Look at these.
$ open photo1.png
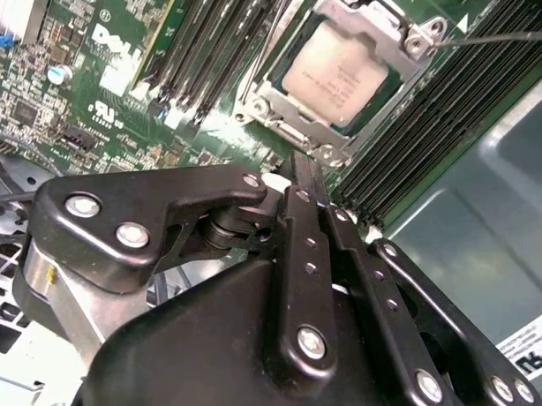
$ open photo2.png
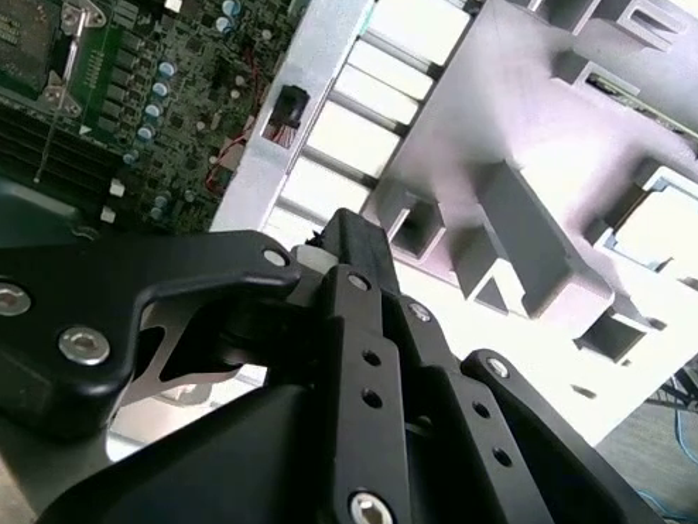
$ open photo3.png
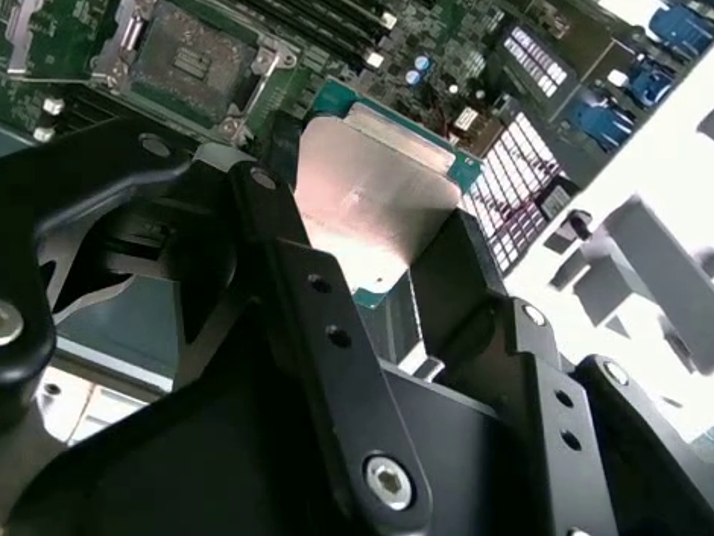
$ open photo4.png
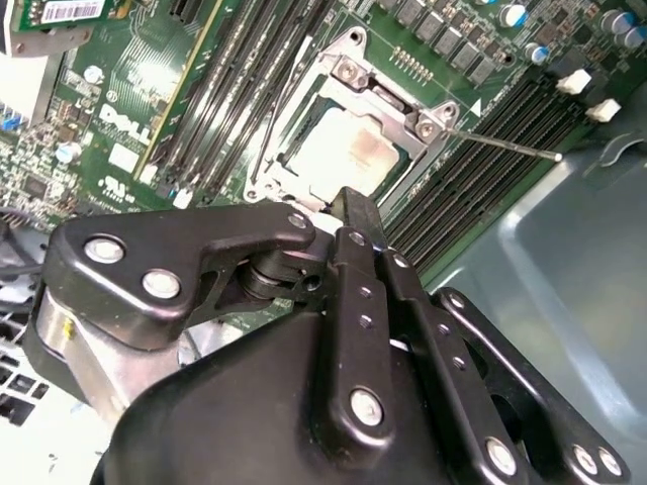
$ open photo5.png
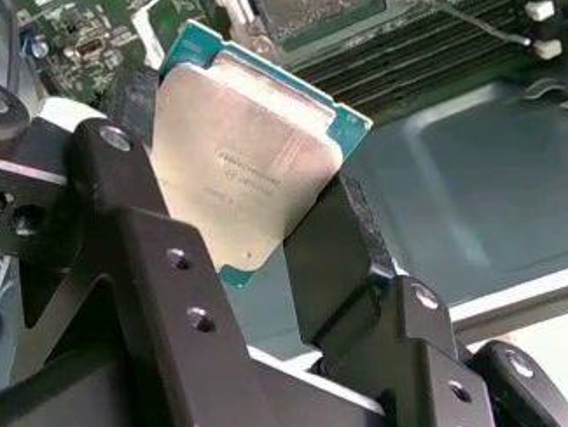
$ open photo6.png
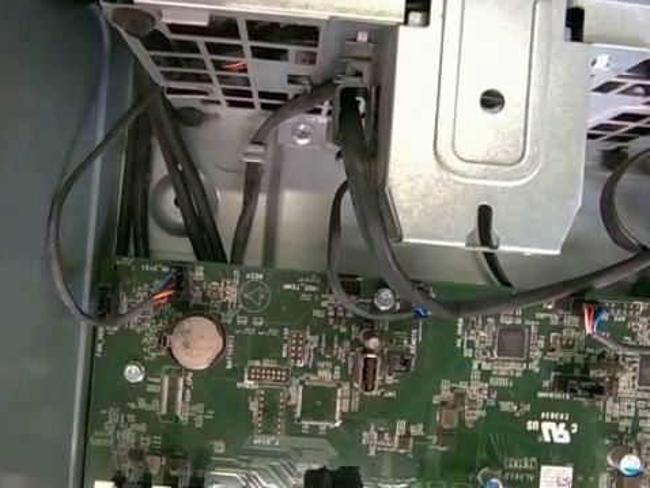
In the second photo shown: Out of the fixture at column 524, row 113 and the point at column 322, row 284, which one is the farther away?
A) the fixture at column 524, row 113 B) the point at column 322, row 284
A) the fixture at column 524, row 113
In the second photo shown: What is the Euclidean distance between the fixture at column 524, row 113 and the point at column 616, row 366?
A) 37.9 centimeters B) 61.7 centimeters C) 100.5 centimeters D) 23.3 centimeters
D) 23.3 centimeters
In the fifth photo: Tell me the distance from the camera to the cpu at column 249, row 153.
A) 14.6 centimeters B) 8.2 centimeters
A) 14.6 centimeters
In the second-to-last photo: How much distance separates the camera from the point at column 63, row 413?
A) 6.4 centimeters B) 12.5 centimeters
A) 6.4 centimeters
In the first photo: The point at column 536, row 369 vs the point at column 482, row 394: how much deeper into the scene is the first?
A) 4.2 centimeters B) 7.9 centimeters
A) 4.2 centimeters
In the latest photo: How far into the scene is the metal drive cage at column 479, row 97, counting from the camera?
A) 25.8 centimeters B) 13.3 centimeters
B) 13.3 centimeters
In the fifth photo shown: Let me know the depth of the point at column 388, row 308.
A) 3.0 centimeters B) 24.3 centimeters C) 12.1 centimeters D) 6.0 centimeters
C) 12.1 centimeters
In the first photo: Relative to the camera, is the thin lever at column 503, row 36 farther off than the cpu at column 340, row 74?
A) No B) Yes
A) No
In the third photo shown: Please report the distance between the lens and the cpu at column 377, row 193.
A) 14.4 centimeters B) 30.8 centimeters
A) 14.4 centimeters
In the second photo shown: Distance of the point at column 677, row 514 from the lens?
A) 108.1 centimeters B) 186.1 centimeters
B) 186.1 centimeters
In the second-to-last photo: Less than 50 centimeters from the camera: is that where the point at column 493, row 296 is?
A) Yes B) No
A) Yes
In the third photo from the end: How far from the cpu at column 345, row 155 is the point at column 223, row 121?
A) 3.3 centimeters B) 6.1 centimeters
B) 6.1 centimeters
